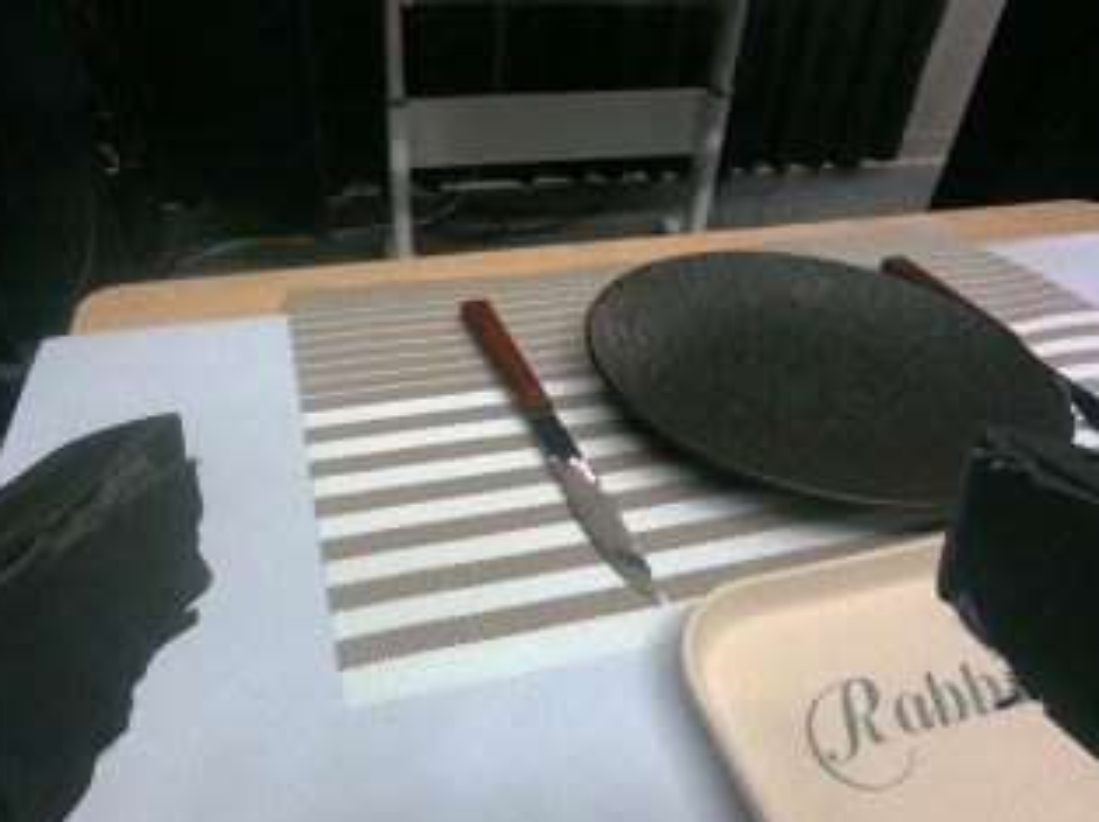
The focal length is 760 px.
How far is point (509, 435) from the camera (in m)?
0.325
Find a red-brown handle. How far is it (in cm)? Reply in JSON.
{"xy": [477, 316], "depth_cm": 39.1}
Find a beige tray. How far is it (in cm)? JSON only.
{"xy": [834, 655], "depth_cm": 23.7}
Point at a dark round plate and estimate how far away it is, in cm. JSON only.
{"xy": [803, 369], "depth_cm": 36.0}
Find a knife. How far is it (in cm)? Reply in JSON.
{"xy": [593, 501], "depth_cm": 29.1}
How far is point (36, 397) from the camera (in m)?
0.339
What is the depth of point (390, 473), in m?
0.304
